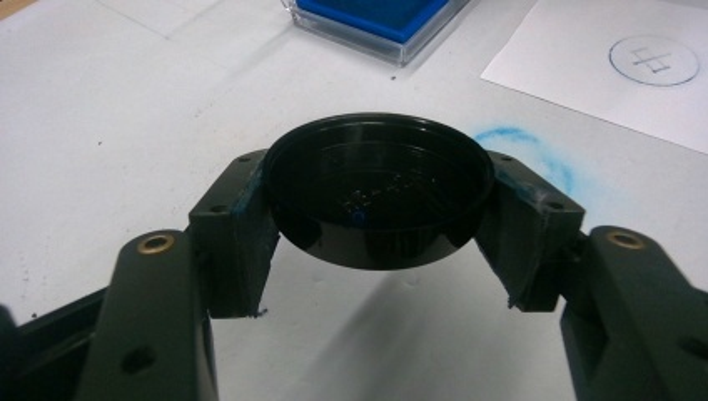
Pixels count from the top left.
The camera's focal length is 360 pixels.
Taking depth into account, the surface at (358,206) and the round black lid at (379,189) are 9 millimeters apart.
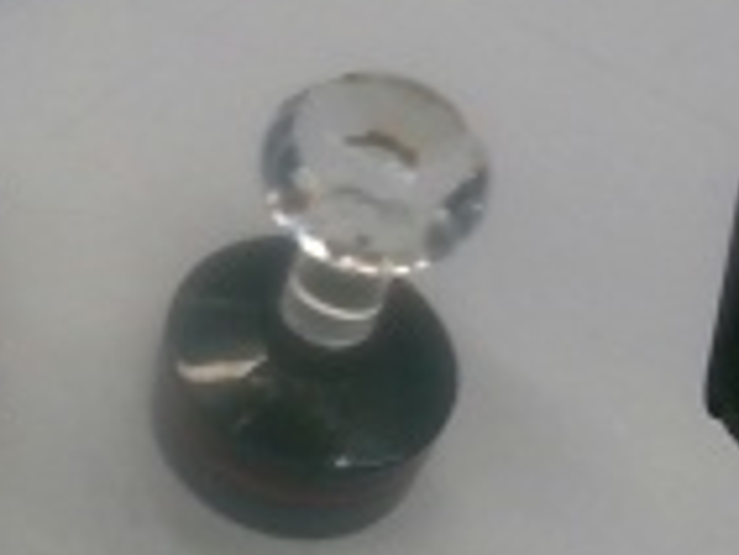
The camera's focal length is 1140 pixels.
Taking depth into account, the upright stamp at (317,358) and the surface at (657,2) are 221 millimeters apart.
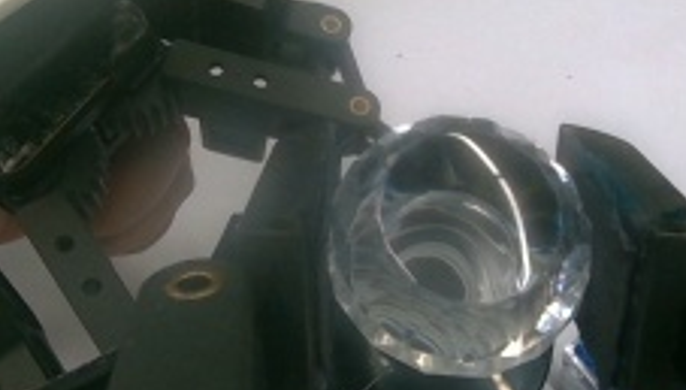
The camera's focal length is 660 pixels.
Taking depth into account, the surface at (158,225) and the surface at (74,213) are 55 millimeters apart.
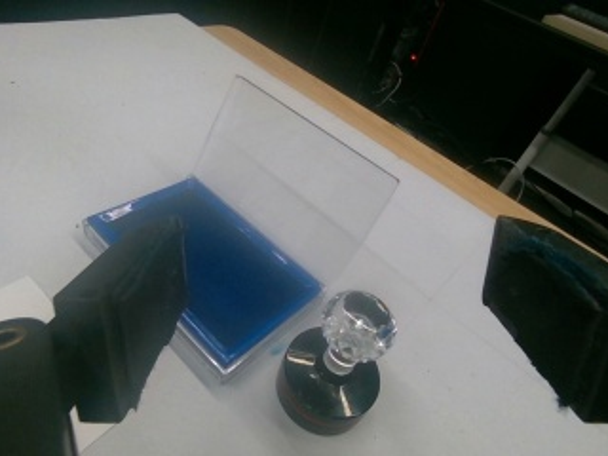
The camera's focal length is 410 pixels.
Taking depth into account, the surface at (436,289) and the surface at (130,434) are 224 millimeters apart.
